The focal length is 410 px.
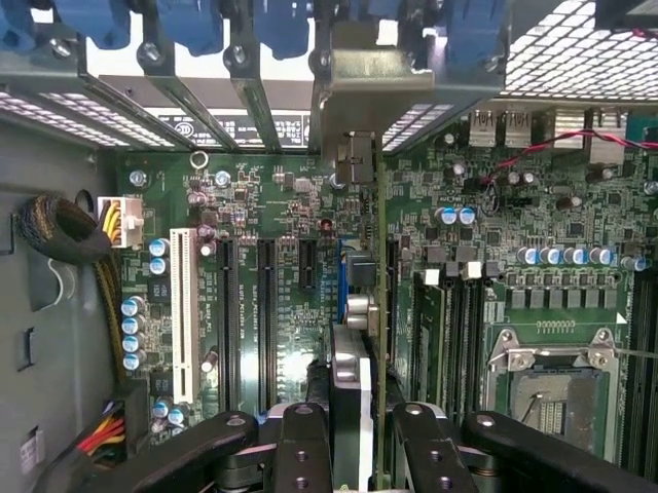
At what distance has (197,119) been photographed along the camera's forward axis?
0.457ft

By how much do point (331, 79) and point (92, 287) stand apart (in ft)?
0.517

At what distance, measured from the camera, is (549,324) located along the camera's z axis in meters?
0.218

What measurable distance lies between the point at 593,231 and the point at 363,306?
157 mm

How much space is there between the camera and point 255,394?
0.689 ft

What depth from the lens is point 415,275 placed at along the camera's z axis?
0.689ft

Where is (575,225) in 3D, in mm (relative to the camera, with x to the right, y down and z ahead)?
(132, -14, 215)

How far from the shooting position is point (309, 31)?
0.091 metres

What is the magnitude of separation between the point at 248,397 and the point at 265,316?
44mm

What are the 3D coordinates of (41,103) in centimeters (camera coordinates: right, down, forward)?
(-8.3, -4.3, 11.6)

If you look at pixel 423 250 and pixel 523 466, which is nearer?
pixel 523 466

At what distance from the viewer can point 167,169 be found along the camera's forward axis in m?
0.200

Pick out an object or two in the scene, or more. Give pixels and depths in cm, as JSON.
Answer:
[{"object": "gpu", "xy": [355, 319], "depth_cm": 13.8}, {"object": "motherboard", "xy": [267, 216], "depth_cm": 20.5}]

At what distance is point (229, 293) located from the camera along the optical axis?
0.205m

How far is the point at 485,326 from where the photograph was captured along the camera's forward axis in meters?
0.216

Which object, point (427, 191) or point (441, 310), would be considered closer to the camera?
point (441, 310)

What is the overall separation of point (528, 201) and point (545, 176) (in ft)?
0.077
